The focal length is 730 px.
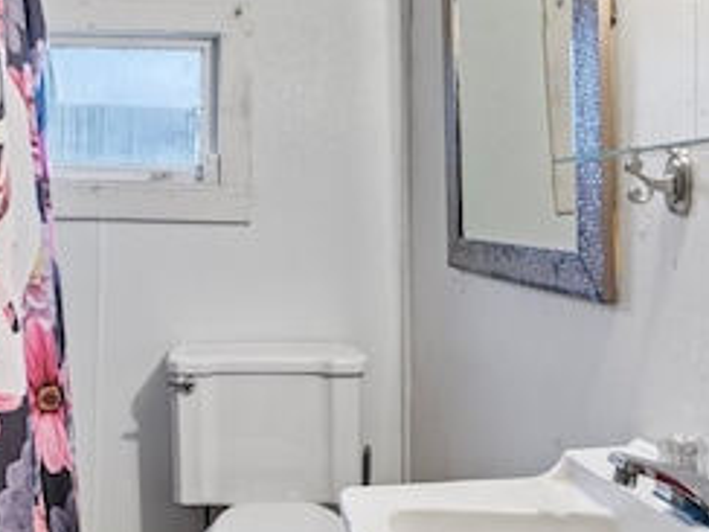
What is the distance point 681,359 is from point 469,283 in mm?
690

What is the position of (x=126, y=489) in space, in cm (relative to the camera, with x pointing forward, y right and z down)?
(206, -66, 64)

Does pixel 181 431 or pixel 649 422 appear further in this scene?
pixel 181 431

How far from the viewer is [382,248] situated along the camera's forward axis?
2213 millimetres

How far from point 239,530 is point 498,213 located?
91 cm

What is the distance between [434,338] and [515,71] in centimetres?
77

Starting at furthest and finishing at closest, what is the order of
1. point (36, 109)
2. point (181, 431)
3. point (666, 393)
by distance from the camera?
point (181, 431) → point (36, 109) → point (666, 393)

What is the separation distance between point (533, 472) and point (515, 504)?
44cm

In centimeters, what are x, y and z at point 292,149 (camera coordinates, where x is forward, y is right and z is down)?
(213, -20, -34)

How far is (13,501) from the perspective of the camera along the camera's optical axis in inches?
42.9

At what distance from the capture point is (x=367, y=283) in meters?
2.20

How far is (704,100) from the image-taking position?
1144mm

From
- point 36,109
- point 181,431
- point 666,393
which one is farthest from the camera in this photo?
point 181,431

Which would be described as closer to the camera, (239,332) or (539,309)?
(539,309)

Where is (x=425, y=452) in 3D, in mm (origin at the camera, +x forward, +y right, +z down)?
(2147, 156, 490)

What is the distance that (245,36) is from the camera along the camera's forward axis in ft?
6.77

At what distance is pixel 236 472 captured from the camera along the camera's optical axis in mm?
1946

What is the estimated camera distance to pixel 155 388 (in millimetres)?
2058

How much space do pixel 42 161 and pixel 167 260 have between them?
1.99ft

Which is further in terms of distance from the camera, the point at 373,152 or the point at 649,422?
the point at 373,152

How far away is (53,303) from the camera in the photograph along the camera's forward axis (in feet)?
4.91

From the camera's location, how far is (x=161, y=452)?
2.08 meters

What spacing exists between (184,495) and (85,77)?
47.7 inches
